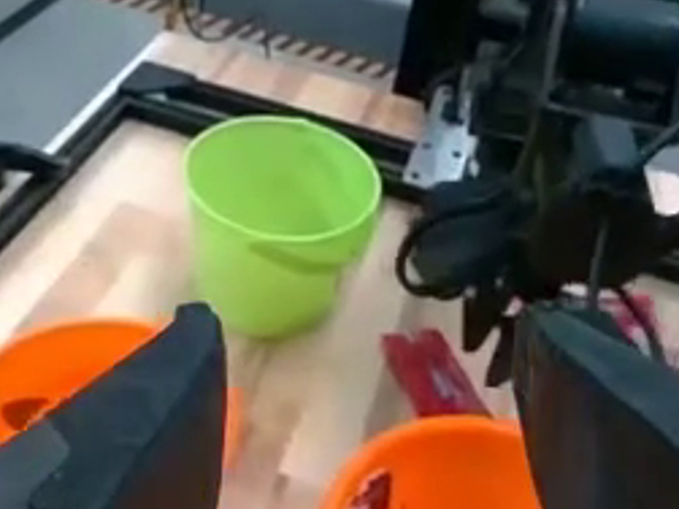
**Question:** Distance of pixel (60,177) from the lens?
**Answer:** 74.5 cm

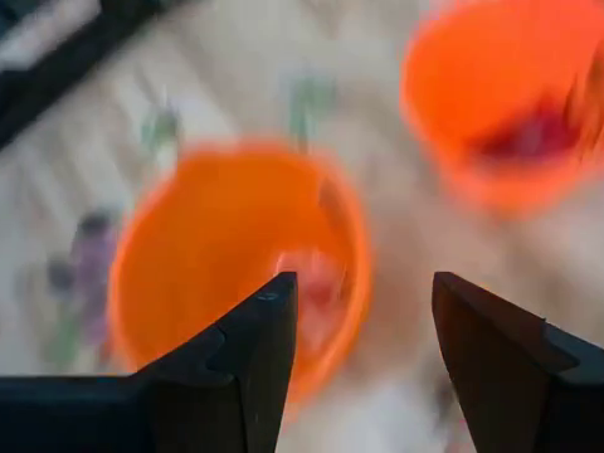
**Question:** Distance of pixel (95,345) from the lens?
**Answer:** 42.1 cm

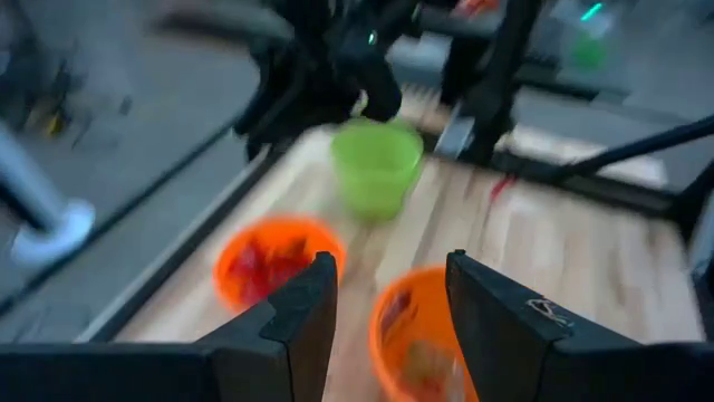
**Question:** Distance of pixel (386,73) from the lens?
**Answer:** 26.0 cm

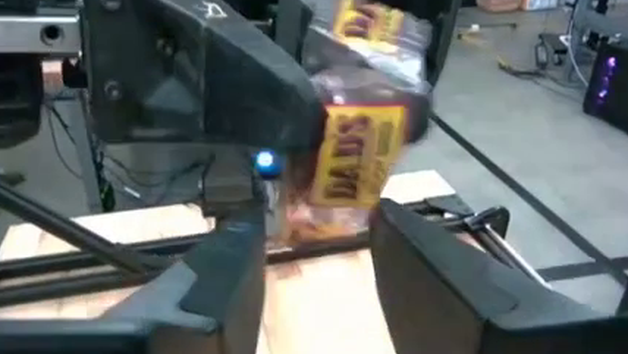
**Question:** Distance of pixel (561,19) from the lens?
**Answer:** 529.8 cm

